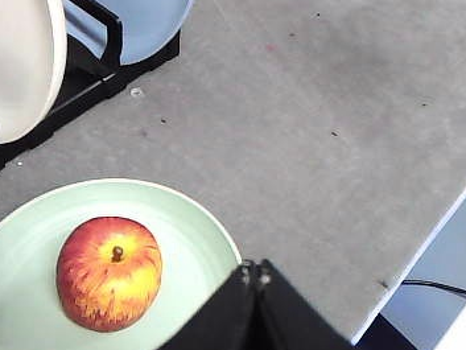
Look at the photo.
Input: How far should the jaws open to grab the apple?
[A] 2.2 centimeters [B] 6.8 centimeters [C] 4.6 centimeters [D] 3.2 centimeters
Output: [B]
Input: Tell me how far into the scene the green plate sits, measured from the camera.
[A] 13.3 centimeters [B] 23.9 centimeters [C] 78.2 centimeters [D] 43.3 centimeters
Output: [D]
